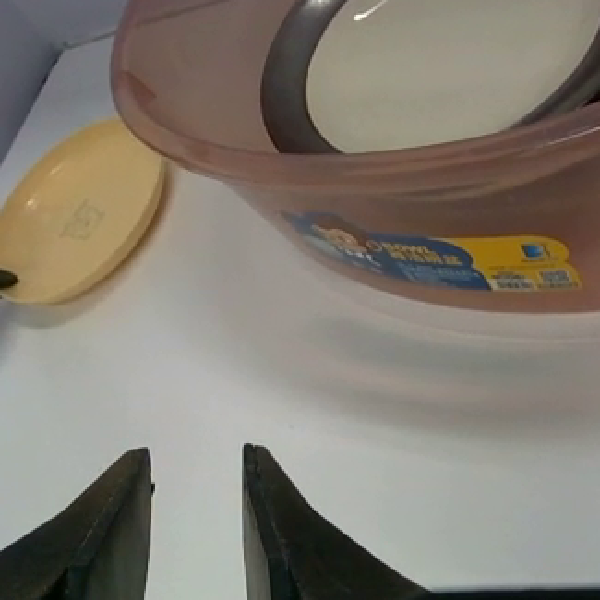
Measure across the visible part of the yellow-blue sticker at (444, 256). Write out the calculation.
Real span ≈ 13.5 cm
Edge pixels: (308, 242), (576, 271)
Apparent span = √((576 - 308)² + (271 - 242)²) = 270 px
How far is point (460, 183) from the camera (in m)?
0.25
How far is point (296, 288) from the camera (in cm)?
47.4
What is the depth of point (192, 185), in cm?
59.5
